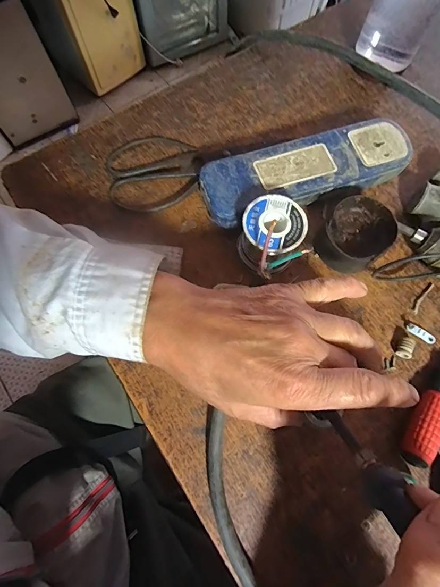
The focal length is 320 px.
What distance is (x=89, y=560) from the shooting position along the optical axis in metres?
0.36

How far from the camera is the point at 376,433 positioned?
0.843 ft

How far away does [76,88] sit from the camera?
4.639 ft

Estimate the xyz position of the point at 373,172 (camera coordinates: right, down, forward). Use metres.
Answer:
(0.143, -0.113, 0.295)

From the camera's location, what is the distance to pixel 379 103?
358 millimetres

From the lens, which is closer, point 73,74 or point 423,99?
point 423,99

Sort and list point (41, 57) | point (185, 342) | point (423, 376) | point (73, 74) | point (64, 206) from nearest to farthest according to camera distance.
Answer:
point (185, 342) < point (423, 376) < point (64, 206) < point (41, 57) < point (73, 74)

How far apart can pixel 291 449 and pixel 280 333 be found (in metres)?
0.12

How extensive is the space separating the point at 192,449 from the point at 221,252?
171 millimetres

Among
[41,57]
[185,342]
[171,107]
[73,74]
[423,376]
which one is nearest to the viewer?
[185,342]

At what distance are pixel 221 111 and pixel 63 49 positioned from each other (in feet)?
4.15

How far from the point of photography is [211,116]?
346 mm

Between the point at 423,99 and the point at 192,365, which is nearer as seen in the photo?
the point at 192,365

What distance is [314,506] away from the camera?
0.791 feet

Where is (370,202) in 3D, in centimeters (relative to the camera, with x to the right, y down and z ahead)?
(13.3, -8.1, 28.0)

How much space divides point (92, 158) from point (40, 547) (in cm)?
41.6

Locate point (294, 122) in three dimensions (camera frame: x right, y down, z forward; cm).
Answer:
(8.2, -18.8, 34.9)

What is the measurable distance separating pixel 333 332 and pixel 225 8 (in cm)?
166.0

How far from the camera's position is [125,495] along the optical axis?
1.551 feet

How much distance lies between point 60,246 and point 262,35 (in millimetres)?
347

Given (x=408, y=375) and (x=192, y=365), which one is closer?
(x=192, y=365)

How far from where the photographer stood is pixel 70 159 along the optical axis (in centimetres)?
32.4

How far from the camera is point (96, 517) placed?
39.0cm
